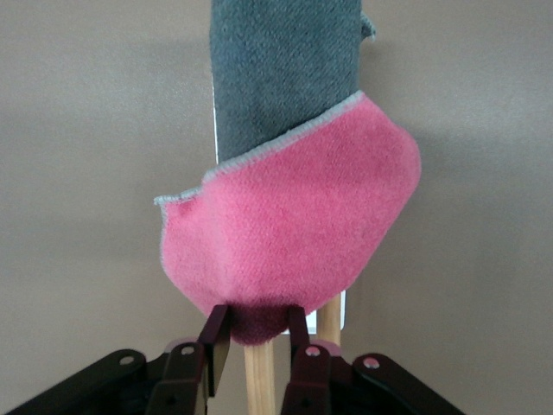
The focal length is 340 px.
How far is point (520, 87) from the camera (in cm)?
25.8
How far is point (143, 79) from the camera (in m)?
0.258
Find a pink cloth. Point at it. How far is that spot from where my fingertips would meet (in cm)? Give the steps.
Where the fingertips would meet: pixel (258, 337), depth ~ 16.4 cm
Pink cloth: pixel (281, 226), depth ~ 15.3 cm
Forward = object depth - fingertip depth = 15.3 - 16.4 = -1.1 cm
Right of the fingertips ~ 1.1 cm
Down from the fingertips ~ -5.5 cm
Total distance = sqrt(forward**2 + right**2 + down**2) = sqrt((-1.1)**2 + 1.1**2 + (-5.5)**2) = 5.7 cm
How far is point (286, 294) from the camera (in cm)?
16.1
